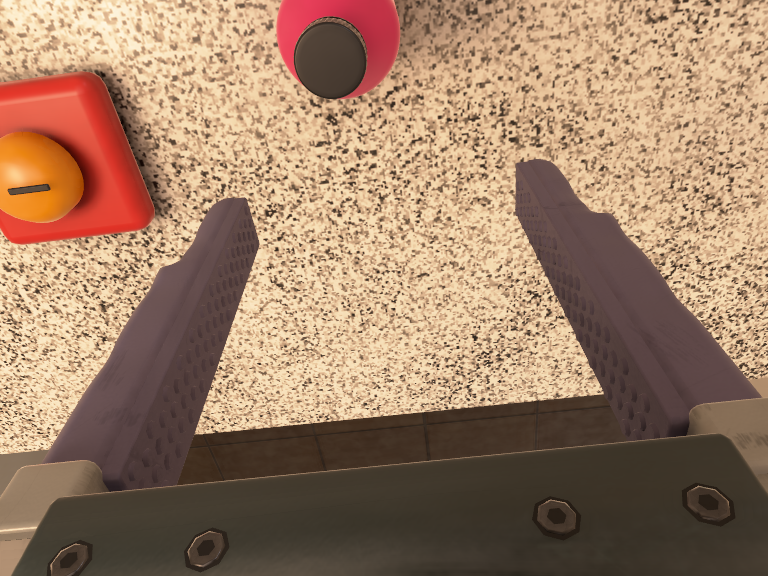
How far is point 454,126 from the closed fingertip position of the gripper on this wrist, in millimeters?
199

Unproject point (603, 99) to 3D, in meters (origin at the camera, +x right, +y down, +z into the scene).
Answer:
(0.136, -0.117, 0.336)

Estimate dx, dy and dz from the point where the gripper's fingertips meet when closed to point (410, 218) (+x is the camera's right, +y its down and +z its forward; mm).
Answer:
(19, -23, 214)

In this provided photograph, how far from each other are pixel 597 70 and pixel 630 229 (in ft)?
0.388

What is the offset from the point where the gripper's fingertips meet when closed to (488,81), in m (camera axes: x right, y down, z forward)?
(0.064, -0.100, 0.163)

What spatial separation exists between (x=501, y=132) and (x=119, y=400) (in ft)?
1.000

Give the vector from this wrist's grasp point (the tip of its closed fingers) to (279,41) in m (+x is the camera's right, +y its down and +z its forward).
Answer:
(-0.044, -0.079, 0.064)

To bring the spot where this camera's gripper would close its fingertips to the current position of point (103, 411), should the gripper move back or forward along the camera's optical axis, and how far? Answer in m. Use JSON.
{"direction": "back", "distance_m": 0.075}

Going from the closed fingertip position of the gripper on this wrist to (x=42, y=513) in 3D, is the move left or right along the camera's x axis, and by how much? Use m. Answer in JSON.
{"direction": "left", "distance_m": 0.046}

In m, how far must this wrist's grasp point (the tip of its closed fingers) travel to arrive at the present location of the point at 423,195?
0.209

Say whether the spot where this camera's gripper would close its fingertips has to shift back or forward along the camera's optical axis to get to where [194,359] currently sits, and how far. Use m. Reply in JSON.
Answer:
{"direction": "back", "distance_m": 0.055}

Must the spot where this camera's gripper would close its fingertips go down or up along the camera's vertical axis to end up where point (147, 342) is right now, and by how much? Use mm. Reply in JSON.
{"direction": "down", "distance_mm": 36}

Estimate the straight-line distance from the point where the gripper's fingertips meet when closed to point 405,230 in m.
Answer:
0.220

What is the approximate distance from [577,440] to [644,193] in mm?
1725

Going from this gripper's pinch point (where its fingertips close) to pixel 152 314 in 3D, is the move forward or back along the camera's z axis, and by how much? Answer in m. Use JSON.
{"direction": "back", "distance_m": 0.052}

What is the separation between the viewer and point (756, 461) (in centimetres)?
6.8

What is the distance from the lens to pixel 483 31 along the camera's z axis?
31.4 centimetres

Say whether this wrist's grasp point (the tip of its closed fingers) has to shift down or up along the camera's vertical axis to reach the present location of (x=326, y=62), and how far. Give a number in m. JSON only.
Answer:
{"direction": "up", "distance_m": 0.054}

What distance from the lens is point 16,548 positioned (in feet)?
0.231

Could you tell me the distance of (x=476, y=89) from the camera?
1.088 ft
